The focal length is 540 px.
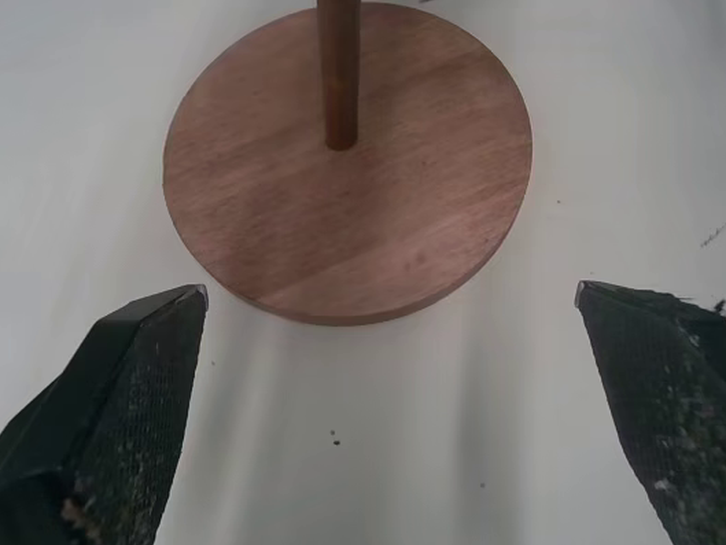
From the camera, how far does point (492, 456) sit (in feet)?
0.526

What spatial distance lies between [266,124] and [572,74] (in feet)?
0.397

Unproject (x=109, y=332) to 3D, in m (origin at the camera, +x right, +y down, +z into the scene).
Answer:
(-0.036, 0.009, 0.076)

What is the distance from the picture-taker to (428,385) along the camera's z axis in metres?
0.171

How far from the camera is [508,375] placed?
169 mm

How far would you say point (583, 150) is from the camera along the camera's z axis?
7.78 inches

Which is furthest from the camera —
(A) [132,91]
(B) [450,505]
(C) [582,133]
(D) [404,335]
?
(A) [132,91]

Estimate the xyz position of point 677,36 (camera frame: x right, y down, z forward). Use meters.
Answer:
(0.125, -0.094, 0.213)

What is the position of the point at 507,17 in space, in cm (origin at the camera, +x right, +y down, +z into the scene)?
(6.1, -10.8, 22.4)

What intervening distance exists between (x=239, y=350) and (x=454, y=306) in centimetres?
7.3

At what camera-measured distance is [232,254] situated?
18.7 cm

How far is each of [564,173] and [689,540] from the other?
143 mm

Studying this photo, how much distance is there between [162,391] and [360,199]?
0.120m

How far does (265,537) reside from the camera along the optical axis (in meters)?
0.159

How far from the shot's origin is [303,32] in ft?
0.725

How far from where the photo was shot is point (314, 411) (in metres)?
0.172

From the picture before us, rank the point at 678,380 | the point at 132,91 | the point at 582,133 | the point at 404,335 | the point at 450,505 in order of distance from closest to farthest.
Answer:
1. the point at 678,380
2. the point at 450,505
3. the point at 404,335
4. the point at 582,133
5. the point at 132,91

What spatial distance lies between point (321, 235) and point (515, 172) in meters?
0.071

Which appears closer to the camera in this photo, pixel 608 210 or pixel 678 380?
pixel 678 380

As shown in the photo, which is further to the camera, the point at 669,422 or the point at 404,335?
the point at 404,335

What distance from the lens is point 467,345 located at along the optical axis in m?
0.174

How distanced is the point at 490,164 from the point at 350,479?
4.51 inches
